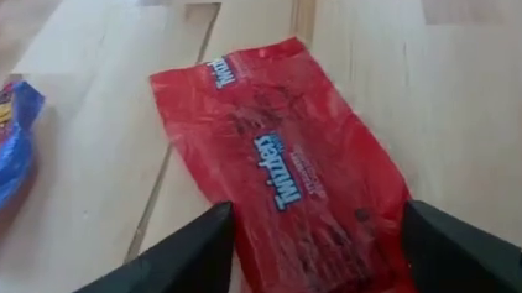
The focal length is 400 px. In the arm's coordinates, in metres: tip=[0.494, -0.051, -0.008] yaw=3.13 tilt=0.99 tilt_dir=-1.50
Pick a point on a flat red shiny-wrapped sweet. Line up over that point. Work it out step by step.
Flat red shiny-wrapped sweet: at (299, 188)
Going straight down, the gripper lands at: (321, 219)
Offset right in the image ≈ -0.005 m
Offset up in the image ≈ 0.001 m
Image right, in the arm's axes = (cos(yaw), sin(yaw)) = (cos(3.13), sin(3.13)) = (-1.000, 0.012)
Image up, in the arm's axes = (-sin(yaw), cos(yaw)) = (-0.012, -1.000)
Move = offset right × image right + offset up × image up = -0.005 × (-1.000, 0.012) + 0.001 × (-0.012, -1.000) = (0.005, -0.001) m
New position = tip + move = (0.494, -0.051) + (0.005, -0.001) = (0.499, -0.052) m
Distance to move = √(0.005² + (-0.001)²) = 0.005 m
Lined up already (within 0.02 m)? 0.005 < 0.02, so yes
